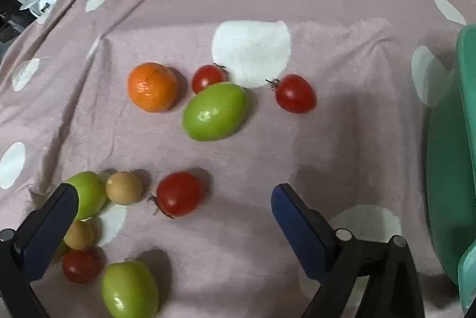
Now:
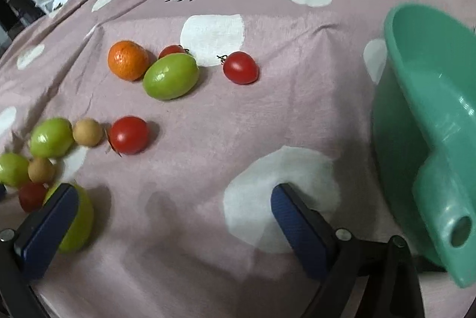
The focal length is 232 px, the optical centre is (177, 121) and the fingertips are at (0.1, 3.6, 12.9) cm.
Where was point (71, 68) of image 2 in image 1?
[79, 98]
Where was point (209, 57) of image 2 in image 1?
[251, 75]
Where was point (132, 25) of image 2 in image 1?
[147, 35]
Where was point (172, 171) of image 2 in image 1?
[236, 231]
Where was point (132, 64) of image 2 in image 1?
[161, 95]
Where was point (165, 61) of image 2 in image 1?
[210, 97]
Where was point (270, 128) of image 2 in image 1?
[339, 176]
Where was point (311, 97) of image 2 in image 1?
[379, 136]
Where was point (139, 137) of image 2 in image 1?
[192, 196]
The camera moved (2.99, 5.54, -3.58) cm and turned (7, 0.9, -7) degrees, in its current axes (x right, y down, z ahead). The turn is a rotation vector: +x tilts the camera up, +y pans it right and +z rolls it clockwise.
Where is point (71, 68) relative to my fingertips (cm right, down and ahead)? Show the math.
Same point in image 1: (79, 98)
Lens distortion: too large to triangulate
Estimated depth ≈ 25.9 cm
Right of the camera ≈ -13.1 cm
Down from the camera ≈ -6.5 cm
Offset = (right, down, depth) − fingertips = (-13.1, -6.5, 25.9) − (0.1, 3.6, 12.9) = (-13.2, -10.1, 13.0) cm
Between the fingers? no
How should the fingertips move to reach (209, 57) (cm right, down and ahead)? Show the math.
Same point in image 1: (251, 75)
Lens distortion: small
Corrected for the turn = (251, 75) rotated by (-7, -0.9, 7) degrees = (249, 113)
Disparity in y = 113 − 57 = 56 px
Pixels from centre = 113 − 121 = -8 px
Depth = (focal length × move down − pixels from centre × move ahead) ÷ disparity = (232 × 5.54 − (-8) × (-3.58)) ÷ 56 = (1285.28 − 28.64) ÷ 56 = 1256.64 ÷ 56 = 22.4 cm
Right of the camera ≈ 3.2 cm
Down from the camera ≈ -6.4 cm
Offset = (right, down, depth) − fingertips = (3.2, -6.4, 22.4) − (0.1, 3.6, 12.9) = (3.1, -10.0, 9.5) cm
Between the fingers? no
